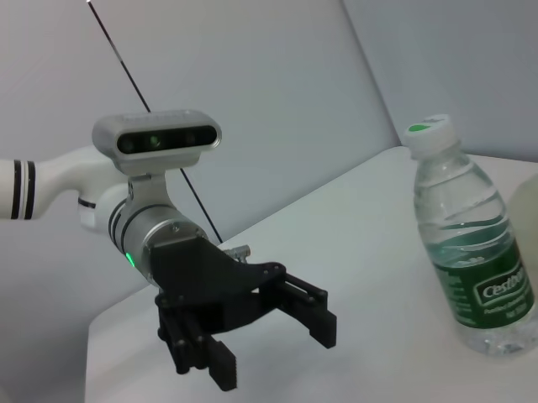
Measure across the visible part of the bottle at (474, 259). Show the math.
Actual span ≈ 17.8 cm
Edges: (429, 118), (505, 353)
Span in pixels = √((505 - 429)² + (353 - 118)²) = 247 px
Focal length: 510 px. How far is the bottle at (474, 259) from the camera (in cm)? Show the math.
Distance from the camera = focal length · actual span / span in pixels = 510 · 17.8 / 247 = 36.8 cm
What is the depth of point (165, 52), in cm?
77.2
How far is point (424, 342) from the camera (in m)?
0.42
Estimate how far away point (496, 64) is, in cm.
61.1
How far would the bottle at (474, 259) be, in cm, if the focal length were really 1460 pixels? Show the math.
Distance from the camera = focal length · actual span / span in pixels = 1460 · 17.8 / 247 = 105.2 cm
